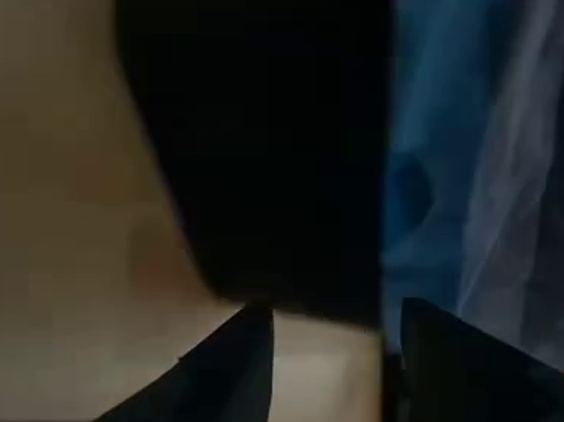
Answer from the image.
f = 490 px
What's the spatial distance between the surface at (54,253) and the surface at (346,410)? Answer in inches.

Roughly 11.3in in a straight line.

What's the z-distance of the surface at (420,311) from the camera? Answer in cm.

The depth is 9.5cm.

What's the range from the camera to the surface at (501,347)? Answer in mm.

It's roughly 77mm from the lens.

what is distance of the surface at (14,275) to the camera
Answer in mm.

The camera is 114mm from the surface at (14,275).

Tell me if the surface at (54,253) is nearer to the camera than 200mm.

Yes

